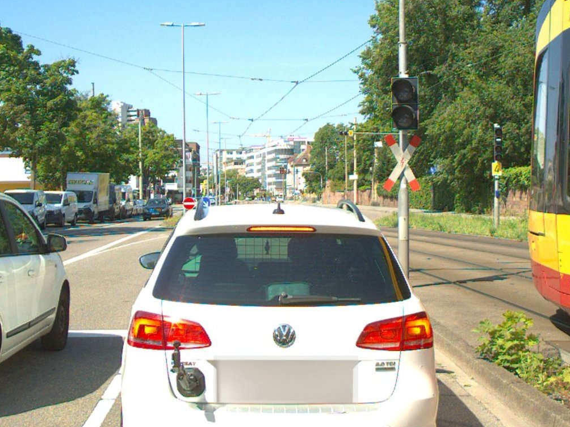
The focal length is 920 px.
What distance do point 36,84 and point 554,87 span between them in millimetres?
50531

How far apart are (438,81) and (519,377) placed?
52223mm

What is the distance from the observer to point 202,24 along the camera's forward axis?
48.5m

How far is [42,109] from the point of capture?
55.6 metres

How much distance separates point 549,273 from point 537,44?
2233 millimetres

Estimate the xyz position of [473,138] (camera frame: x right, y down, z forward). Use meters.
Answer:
(10.63, -4.04, 51.94)

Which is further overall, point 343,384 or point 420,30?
point 420,30

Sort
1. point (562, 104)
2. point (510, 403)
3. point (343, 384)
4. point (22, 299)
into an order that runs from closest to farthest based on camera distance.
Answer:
point (343, 384)
point (510, 403)
point (22, 299)
point (562, 104)

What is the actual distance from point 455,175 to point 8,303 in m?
50.0

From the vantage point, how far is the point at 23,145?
54637 millimetres

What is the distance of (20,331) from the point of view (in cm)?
719

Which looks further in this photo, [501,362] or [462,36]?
[462,36]

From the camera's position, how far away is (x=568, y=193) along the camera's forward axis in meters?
8.64

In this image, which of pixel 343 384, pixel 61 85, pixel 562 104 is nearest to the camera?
pixel 343 384

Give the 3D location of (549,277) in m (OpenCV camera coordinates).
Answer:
(2.53, 0.58, 8.87)

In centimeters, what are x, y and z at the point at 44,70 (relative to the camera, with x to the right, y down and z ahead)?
(-1479, -841, 5584)

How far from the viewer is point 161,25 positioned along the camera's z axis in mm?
48344

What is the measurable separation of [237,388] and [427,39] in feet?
174

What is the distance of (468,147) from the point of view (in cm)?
5199

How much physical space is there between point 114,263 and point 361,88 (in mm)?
42564

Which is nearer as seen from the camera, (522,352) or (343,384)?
(343,384)

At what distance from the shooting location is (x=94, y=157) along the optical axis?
242 ft

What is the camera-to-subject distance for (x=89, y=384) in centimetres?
741
